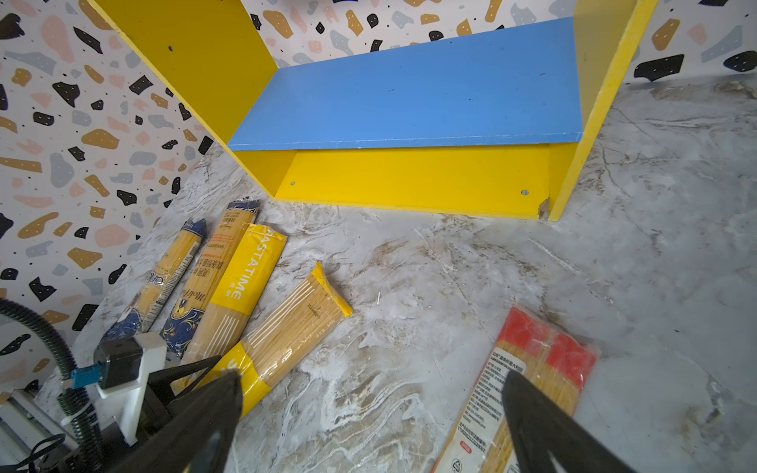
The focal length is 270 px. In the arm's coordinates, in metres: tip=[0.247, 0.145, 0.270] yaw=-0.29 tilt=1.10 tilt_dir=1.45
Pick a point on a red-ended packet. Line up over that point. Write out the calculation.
Red-ended packet: pixel (534, 349)
Going straight down, the gripper lands at: (441, 414)
Gap right in the image ~ 0.105 m
Gap up in the image ~ 0.051 m
Image right, in the arm's axes = (cos(yaw), sin(yaw)) = (cos(-0.29), sin(-0.29)) = (0.958, -0.286)
Image up, in the arm's axes = (-sin(yaw), cos(yaw)) = (0.286, 0.958)
Move = gap right * image right + gap up * image up = 0.105 * (0.958, -0.286) + 0.051 * (0.286, 0.958) = (0.115, 0.019) m
Target = tip + move = (0.247, 0.145) + (0.115, 0.019) = (0.362, 0.164) m
Distance to move = sqrt(0.115**2 + 0.019**2) = 0.117 m
Lined up before the move (within 0.02 m)? 0.117 >= 0.02, so no
